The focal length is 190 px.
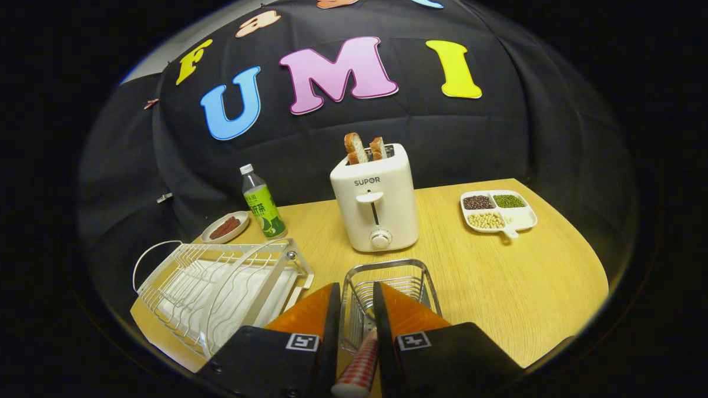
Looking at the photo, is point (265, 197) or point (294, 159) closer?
point (265, 197)

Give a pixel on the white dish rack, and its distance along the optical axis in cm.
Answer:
(224, 289), 27.3 cm

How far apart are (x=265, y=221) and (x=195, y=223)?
0.801 meters

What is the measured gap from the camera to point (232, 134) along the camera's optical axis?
59.8cm

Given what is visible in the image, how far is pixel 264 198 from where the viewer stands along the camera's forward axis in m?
0.397

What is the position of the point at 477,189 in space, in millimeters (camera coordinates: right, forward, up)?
(317, 424, 31)

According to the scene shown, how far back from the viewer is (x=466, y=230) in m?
0.300

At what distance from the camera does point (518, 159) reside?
54.2 centimetres

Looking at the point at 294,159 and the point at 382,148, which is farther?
the point at 294,159

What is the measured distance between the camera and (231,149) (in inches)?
24.78

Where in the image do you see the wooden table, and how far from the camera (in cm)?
[507,283], 17.2 cm

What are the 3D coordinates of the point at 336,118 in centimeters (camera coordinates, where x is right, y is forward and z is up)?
(-5.6, 55.5, 29.2)

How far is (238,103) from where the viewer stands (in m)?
0.544

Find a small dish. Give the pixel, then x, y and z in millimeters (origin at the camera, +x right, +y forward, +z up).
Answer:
(225,226), at (-442, 552, -103)

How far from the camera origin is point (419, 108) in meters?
0.515

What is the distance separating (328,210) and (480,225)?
0.380 metres

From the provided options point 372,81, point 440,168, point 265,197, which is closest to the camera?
point 265,197

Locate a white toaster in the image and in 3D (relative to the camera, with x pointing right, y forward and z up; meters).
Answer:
[376, 201], at (0.030, 0.258, -0.004)

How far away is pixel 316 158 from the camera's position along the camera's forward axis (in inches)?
24.31

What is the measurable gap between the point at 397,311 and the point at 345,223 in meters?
0.217

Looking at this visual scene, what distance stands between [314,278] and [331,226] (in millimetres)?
173

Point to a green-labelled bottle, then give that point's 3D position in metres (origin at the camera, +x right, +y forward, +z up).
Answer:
(261, 202), at (-0.206, 0.393, -0.008)

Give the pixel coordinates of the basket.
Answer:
[389,283]
